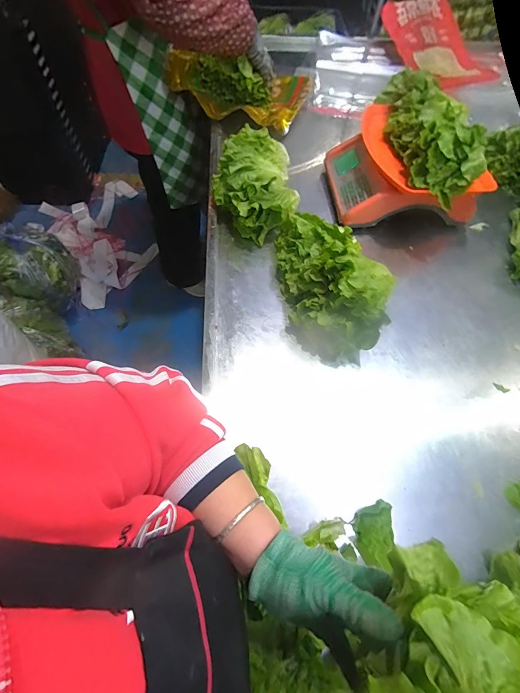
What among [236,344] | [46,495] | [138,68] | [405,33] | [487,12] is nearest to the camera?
[46,495]

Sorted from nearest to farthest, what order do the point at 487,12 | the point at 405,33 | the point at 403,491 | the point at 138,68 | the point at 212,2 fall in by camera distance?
the point at 403,491
the point at 212,2
the point at 138,68
the point at 405,33
the point at 487,12

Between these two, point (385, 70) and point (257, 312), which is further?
point (385, 70)

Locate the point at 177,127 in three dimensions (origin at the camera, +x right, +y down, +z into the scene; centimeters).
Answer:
(-24.1, -63.9, 94.9)

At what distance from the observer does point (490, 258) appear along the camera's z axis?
738mm

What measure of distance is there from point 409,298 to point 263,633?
1.940 ft

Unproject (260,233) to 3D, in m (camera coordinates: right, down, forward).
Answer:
(0.001, -0.238, 0.684)

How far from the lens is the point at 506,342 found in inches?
24.54

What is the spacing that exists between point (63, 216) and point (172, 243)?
0.657m

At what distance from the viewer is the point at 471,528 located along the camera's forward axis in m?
0.465

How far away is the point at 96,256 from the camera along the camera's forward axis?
5.724 feet

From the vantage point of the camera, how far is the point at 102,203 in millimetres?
1922

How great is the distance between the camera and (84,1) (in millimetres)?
786

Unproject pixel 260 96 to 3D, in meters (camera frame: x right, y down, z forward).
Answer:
(0.002, -0.730, 0.948)

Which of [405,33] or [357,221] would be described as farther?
[405,33]

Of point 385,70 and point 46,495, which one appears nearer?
point 46,495

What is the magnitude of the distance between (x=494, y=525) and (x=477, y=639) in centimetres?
34.9

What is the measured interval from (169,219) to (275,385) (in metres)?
1.493

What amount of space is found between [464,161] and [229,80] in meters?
0.724

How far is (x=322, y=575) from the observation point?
0.825ft

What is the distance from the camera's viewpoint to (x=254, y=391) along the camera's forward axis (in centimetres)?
56.0

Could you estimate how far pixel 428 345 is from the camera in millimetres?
610

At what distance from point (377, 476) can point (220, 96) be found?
1.098 metres
